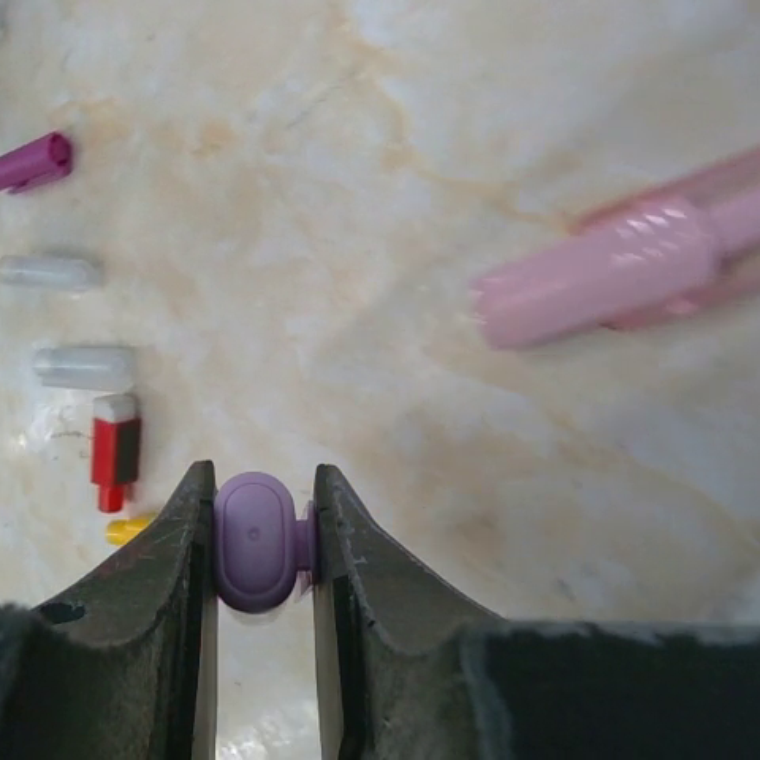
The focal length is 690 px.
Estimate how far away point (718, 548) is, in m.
0.150
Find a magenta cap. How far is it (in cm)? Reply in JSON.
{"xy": [37, 165], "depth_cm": 23.6}
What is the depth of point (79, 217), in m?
0.241
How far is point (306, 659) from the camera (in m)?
0.213
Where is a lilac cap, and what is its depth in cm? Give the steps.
Pixel: (265, 542)
Edge pixels: (264, 473), (267, 609)
Size in pixels = √((267 − 264)² + (609 − 473)²) = 136 px
Real size ≈ 2.3 cm
Distance from the camera = focal length × real size ÷ size in pixels = 690 × 2.3 ÷ 136 = 11.7 cm
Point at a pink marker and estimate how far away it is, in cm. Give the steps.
Pixel: (653, 252)
Edge pixels: (674, 198), (708, 282)
Size in pixels = √((708 − 674)² + (282 − 198)²) = 91 px
Real size ≈ 1.8 cm
Distance from the camera = focal length × real size ÷ size in pixels = 690 × 1.8 ÷ 91 = 13.6 cm
